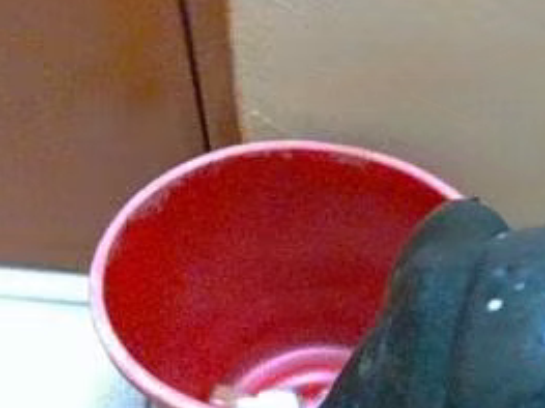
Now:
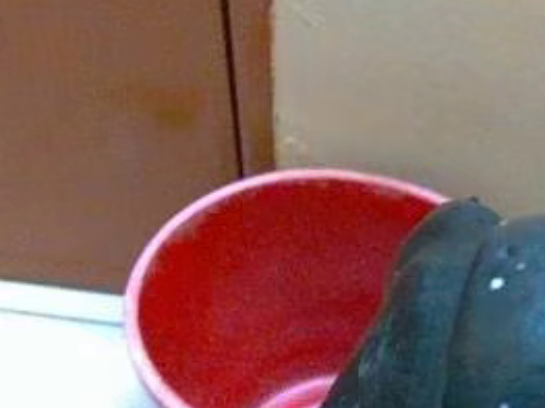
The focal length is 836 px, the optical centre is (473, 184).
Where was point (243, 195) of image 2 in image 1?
[207, 170]
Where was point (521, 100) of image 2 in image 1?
[481, 63]
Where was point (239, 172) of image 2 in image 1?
[203, 147]
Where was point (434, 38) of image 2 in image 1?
[390, 4]
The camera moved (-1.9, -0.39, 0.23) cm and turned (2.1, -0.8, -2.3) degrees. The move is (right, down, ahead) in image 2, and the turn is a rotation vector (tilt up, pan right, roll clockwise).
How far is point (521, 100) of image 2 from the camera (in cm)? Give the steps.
Match in image 1: (481, 63)
Lens distortion: small
Without the rotation = (481, 63) rotated by (-2.1, 0.8, 2.3) degrees = (497, 95)
Disparity in x = 497 - 521 = -24 px
Pixels from centre = 497 - 473 = 24 px
Depth = (focal length · move right - pixels from centre · move ahead) / disparity = (836 · (-1.9) - 24 · 0.23) / (-24) = (-1588.4 - 5.52) / (-24) = -1593.92 / (-24) = 66.4 cm
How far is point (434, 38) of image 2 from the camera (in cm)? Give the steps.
Match in image 1: (390, 4)
Lens distortion: small
Without the rotation = (390, 4) rotated by (-2.1, 0.8, 2.3) degrees = (409, 33)
Disparity in x = 409 - 434 = -25 px
Pixels from centre = 409 - 473 = -64 px
Depth = (focal length · move right - pixels from centre · move ahead) / disparity = (836 · (-1.9) - (-64) · 0.23) / (-25) = (-1588.4 - (-14.72)) / (-25) = -1573.68 / (-25) = 62.9 cm
